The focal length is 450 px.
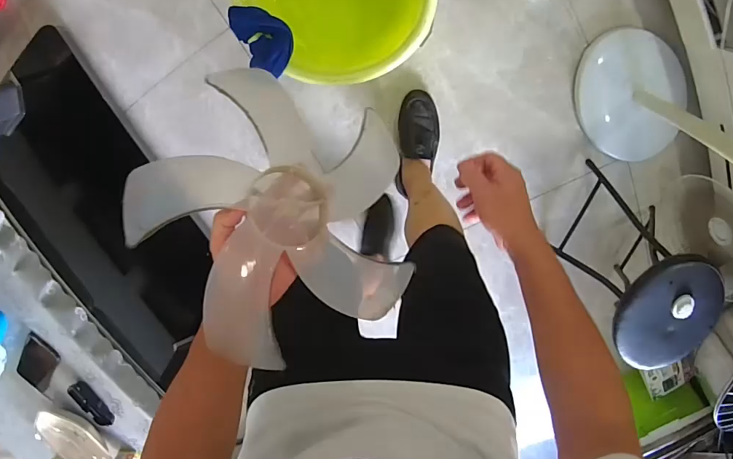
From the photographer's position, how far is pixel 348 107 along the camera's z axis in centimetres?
111.3

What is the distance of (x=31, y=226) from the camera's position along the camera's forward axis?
1.529 metres

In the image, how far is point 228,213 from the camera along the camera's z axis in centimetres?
45.0

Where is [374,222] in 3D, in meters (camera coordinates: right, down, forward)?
(0.022, -0.018, 1.210)

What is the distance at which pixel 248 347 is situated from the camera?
43.3 cm

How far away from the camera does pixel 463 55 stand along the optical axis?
1.035 meters

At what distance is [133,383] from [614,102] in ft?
4.125

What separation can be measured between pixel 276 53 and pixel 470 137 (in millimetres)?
561

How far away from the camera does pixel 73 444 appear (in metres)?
0.732

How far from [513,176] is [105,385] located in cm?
76.1

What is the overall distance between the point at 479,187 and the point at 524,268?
0.365 feet

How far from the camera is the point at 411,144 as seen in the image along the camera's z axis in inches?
43.59

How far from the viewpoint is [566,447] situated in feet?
1.228

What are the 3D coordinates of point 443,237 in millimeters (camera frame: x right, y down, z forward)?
(145, 14, 838)

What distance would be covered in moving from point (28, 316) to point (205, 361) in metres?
0.483

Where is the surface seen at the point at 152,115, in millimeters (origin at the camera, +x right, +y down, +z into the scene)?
(-583, -326, 1113)

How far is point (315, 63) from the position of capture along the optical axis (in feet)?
2.582
